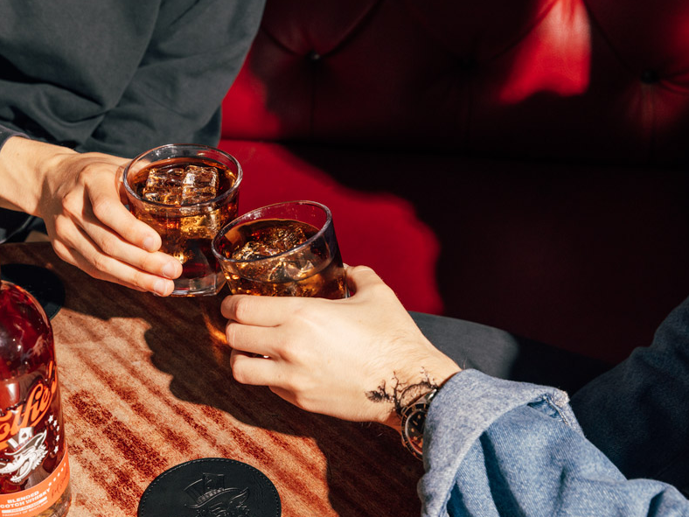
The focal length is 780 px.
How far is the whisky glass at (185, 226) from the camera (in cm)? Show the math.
Opposite edges: (182, 144), (182, 296)
True size ~ 18.5 cm
Size in the image = 296 - 144 = 152 px
Distance = focal length * true size / size in the image = 780 * 18.5 / 152 = 94.9 cm
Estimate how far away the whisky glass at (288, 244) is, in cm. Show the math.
Opposite edges: (212, 249), (339, 249)
True size ~ 14.1 cm
Size in the image = 339 - 212 = 127 px
Distance = focal length * true size / size in the image = 780 * 14.1 / 127 = 86.6 cm
